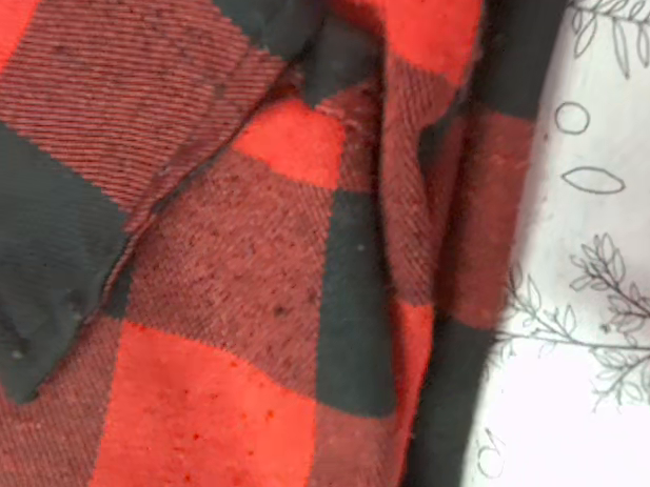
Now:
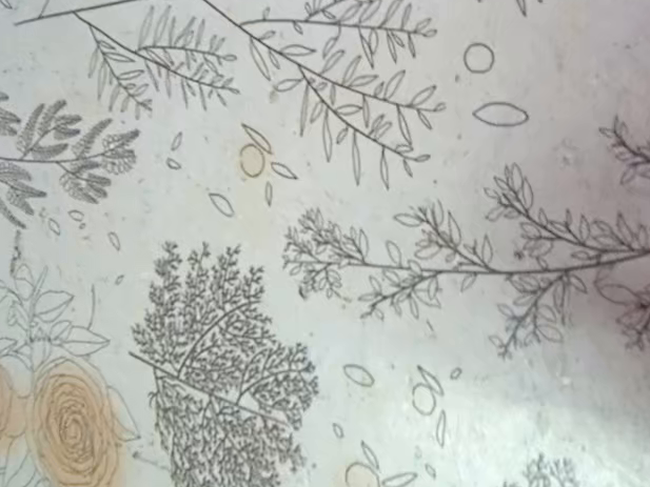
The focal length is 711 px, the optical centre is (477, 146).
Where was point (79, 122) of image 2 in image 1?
hidden
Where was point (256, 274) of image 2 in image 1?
hidden
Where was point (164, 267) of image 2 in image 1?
hidden
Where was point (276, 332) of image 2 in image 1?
hidden
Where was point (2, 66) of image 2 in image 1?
hidden
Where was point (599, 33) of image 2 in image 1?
out of view
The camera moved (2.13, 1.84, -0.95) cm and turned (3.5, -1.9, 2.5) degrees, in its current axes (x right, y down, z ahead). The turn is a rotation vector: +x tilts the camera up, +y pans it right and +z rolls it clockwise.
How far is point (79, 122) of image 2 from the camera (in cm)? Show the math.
Same point in image 1: hidden, so can't triangulate
Depth by eye ≈ 19.2 cm
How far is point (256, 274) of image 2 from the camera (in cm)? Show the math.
Same point in image 1: hidden, so can't triangulate
Depth by eye ≈ 16.7 cm
